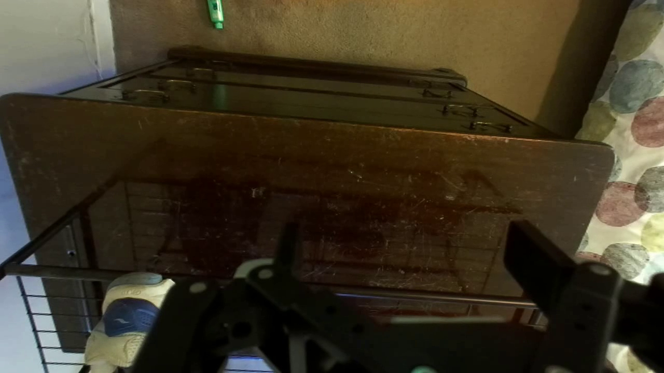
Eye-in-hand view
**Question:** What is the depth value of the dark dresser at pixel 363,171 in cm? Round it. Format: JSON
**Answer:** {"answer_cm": 58}

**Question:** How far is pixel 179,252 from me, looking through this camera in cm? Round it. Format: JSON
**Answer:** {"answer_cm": 64}

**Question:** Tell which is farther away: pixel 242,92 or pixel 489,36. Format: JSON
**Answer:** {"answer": "pixel 489,36"}

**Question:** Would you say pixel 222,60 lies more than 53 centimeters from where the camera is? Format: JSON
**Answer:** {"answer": true}

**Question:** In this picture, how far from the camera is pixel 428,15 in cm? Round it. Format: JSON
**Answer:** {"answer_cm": 114}

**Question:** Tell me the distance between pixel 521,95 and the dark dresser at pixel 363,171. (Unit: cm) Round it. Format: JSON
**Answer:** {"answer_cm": 91}

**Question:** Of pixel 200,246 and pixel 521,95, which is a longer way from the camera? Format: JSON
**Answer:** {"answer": "pixel 521,95"}

